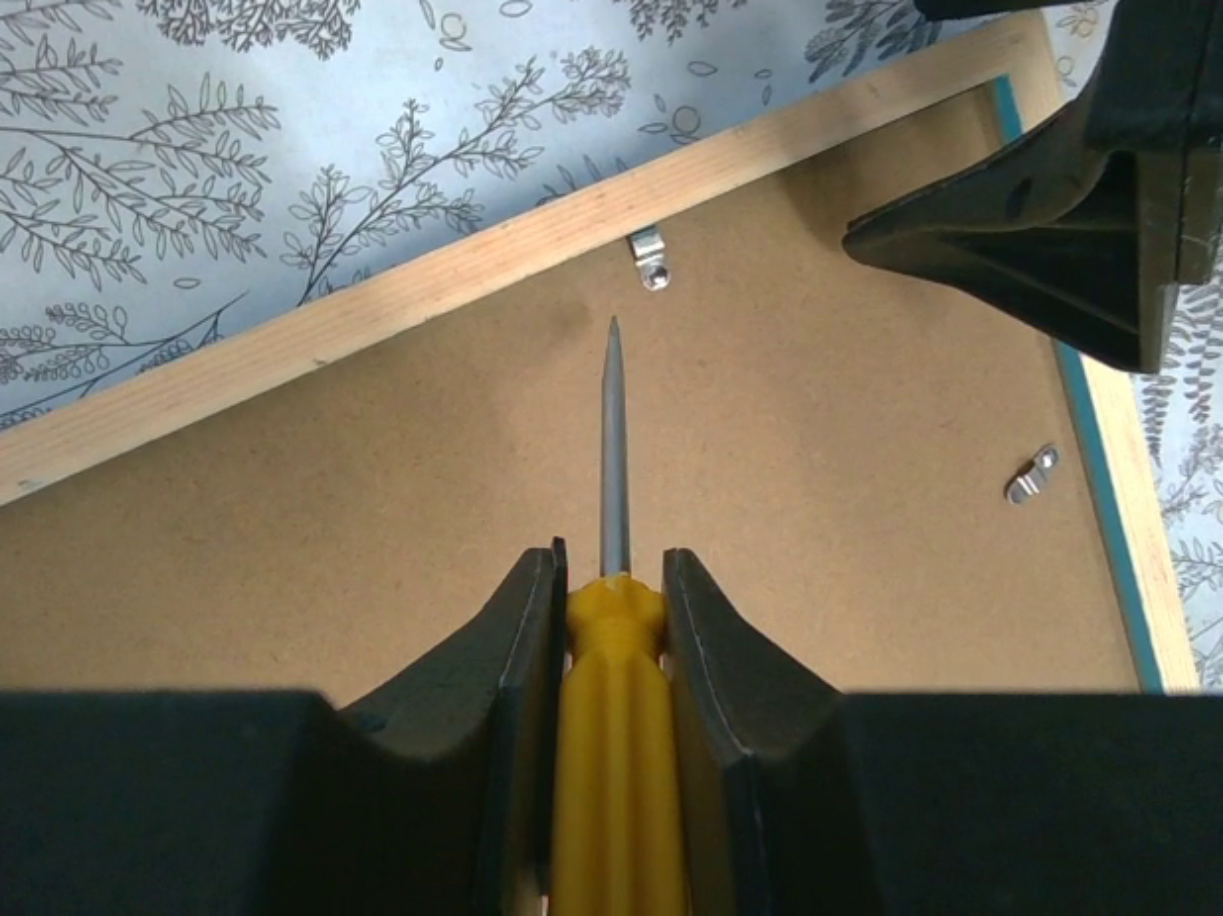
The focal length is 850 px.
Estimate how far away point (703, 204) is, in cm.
22.6
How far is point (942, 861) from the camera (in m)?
0.033
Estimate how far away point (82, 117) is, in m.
0.193
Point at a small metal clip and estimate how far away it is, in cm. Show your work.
Position in the image: (1030, 481)
Edge pixels: (1010, 502), (1057, 451)
Apparent span = √((1057 − 1010)² + (502 − 451)²) = 69 px
Real span ≈ 2.3 cm
Distance from the camera = focal length × real span ÷ apparent span = 850 × 2.3 ÷ 69 = 28.3 cm
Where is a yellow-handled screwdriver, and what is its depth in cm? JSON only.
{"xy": [616, 855], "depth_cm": 8.6}
